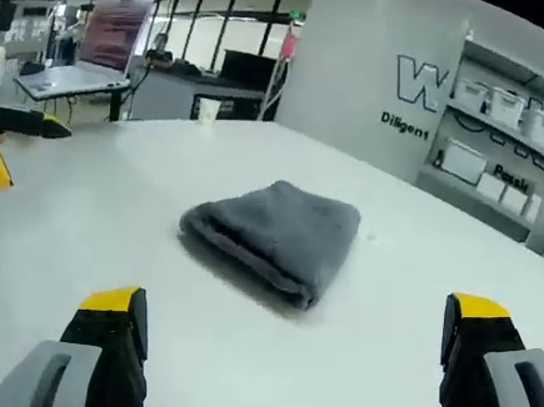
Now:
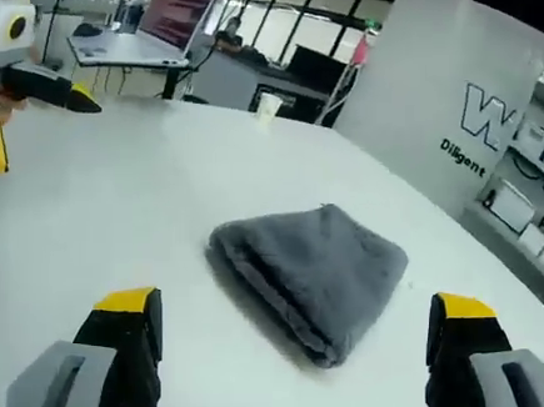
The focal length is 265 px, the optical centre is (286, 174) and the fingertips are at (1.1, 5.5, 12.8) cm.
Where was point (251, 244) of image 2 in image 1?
[216, 216]
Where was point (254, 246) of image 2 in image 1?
[219, 217]
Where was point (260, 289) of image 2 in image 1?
[231, 251]
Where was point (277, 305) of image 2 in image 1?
[248, 261]
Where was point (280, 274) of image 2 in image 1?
[246, 235]
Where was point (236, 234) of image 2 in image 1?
[202, 212]
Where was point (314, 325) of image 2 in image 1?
[284, 270]
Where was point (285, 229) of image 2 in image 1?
[244, 203]
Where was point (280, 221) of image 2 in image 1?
[239, 199]
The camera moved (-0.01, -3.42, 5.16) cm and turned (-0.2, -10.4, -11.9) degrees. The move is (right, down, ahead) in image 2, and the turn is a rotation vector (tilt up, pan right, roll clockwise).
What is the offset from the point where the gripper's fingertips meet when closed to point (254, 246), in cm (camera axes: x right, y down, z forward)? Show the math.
In image 1: (219, 217)
Lens distortion: small
Without the rotation = (219, 217) rotated by (0.2, 10.4, 11.9) degrees = (261, 205)
Parallax in y = 205 − 246 = -41 px
Pixels from centre = 205 − 174 = 31 px
Depth = (focal length × move down − pixels from centre × move ahead) ÷ parallax = (265 × (-3.42) − 31 × 5.16) ÷ (-41) = (-906.3 − 159.96) ÷ (-41) = -1066.26 ÷ (-41) = 26.0 cm
Right of the camera ≈ -3.2 cm
Down from the camera ≈ 7.3 cm
Offset = (right, down, depth) − fingertips = (-3.2, 7.3, 26.0) − (1.1, 5.5, 12.8) = (-4.3, 1.8, 13.2) cm
Would the fingertips close on that exact spot? no
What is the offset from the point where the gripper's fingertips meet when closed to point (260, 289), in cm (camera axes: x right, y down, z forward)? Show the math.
In image 1: (231, 251)
Lens distortion: too large to triangulate
Depth by eye ≈ 23.3 cm
Right of the camera ≈ -2.4 cm
Down from the camera ≈ 10.8 cm
Offset = (right, down, depth) − fingertips = (-2.4, 10.8, 23.3) − (1.1, 5.5, 12.8) = (-3.5, 5.3, 10.5) cm
Would the fingertips close on that exact spot? no
